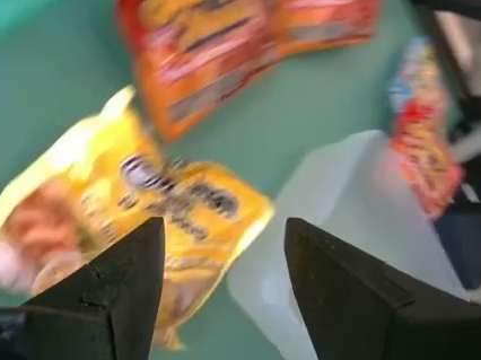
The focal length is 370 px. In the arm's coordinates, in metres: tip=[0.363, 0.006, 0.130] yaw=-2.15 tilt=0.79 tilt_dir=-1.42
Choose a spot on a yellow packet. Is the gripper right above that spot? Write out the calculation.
Yellow packet: at (111, 217)
Going straight down, the gripper lands at: (107, 229)
Offset right in the picture: about 0.001 m
Offset up in the picture: about 0.006 m
Picture right, in the arm's axes = (cos(yaw), sin(yaw)) = (cos(-2.15), sin(-2.15)) = (-0.547, -0.837)
Picture up, in the arm's axes = (-sin(yaw), cos(yaw)) = (0.837, -0.547)
Move = offset right * picture right + offset up * picture up = 0.001 * (-0.547, -0.837) + 0.006 * (0.837, -0.547) = (0.004, -0.004) m
Goal = tip + move = (0.363, 0.006) + (0.004, -0.004) = (0.367, 0.002) m
Length of the move = sqrt(0.004^2 + (-0.004)^2) = 0.006 m
Lined up (within 0.02 m)? 0.006 < 0.02, so yes
